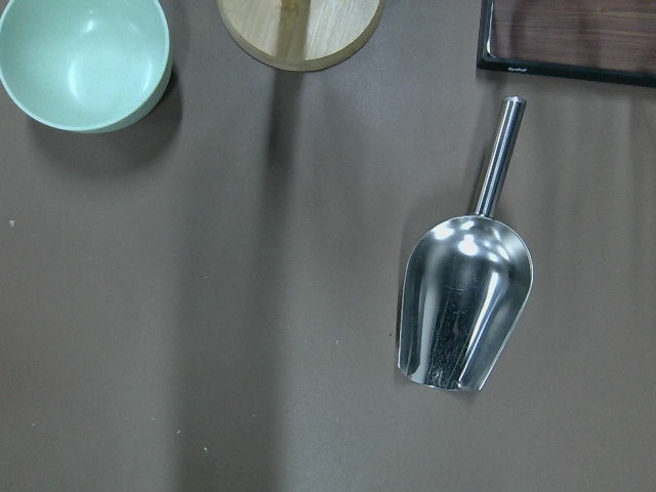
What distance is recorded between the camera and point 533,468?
39.8 centimetres

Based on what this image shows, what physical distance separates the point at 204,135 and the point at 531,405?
1.193 ft

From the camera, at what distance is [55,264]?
407 millimetres

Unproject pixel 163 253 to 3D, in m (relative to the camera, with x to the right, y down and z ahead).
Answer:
(-0.143, 0.008, 0.408)

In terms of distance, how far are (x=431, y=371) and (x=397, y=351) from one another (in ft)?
0.106

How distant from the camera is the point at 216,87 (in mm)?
417

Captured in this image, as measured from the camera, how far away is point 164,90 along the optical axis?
41.7cm

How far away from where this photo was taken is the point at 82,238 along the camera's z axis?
40.9 centimetres

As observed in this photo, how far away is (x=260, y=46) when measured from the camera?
0.409 m

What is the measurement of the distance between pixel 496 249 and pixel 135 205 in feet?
0.993

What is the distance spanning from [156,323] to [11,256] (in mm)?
138

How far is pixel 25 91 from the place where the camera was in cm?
37.0

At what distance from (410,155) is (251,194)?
143 mm

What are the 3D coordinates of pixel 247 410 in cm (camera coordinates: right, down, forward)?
(-6.9, 14.0, 40.1)

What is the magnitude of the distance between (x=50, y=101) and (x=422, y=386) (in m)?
0.388

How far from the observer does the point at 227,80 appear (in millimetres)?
417

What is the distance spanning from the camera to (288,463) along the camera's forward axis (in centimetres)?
39.8

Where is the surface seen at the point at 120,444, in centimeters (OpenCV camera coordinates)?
(-17.6, 16.8, 39.9)
